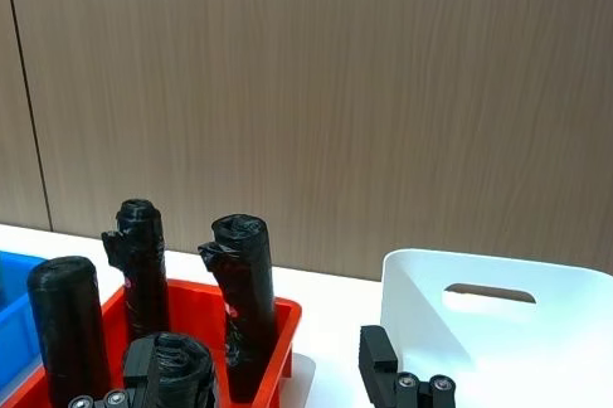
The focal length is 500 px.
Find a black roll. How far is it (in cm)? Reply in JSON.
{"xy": [63, 285], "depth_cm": 32.3}
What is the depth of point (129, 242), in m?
0.43
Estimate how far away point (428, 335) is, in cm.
47.5
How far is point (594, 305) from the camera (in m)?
0.42
